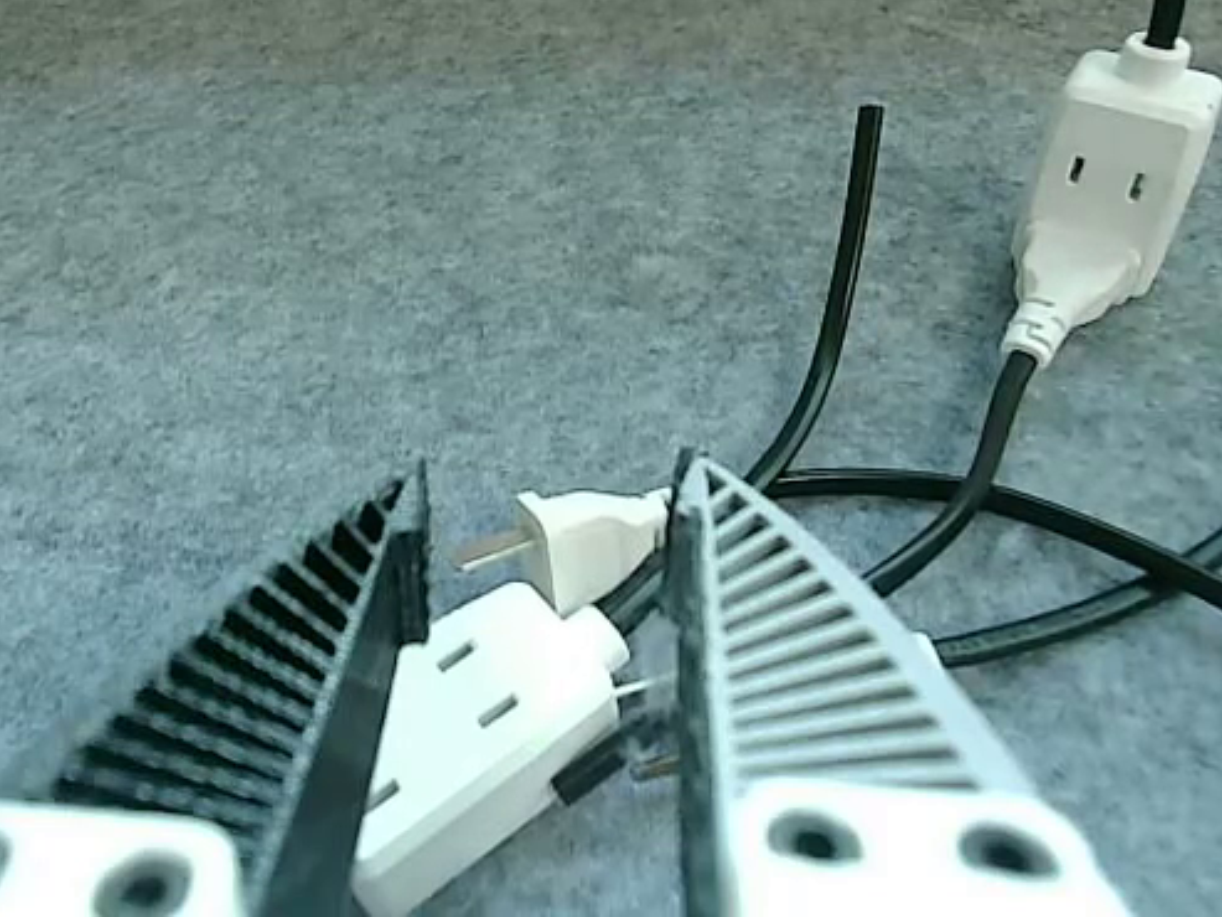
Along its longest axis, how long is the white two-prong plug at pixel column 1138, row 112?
Roughly 6.4 cm at its longest.
